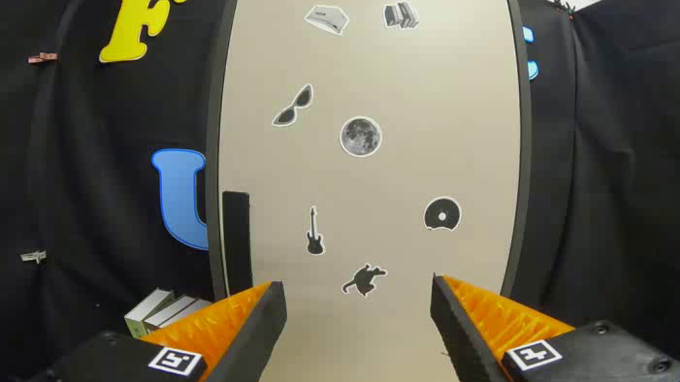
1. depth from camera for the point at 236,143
13 in.
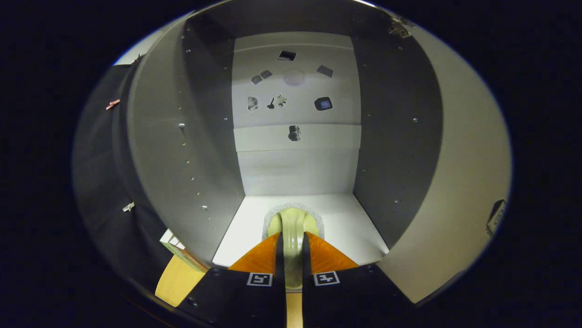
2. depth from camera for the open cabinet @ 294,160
17 in.
